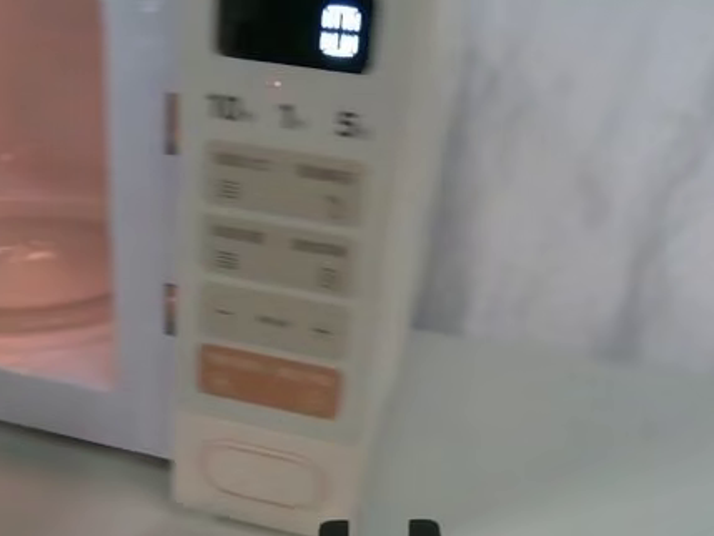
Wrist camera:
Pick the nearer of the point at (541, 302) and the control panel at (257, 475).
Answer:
the control panel at (257, 475)
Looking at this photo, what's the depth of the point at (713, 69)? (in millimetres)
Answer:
449 millimetres
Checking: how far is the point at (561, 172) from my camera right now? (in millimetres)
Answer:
489 millimetres
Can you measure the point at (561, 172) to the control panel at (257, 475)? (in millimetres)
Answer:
330 millimetres
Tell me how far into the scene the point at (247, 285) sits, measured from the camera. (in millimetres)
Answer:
243 millimetres
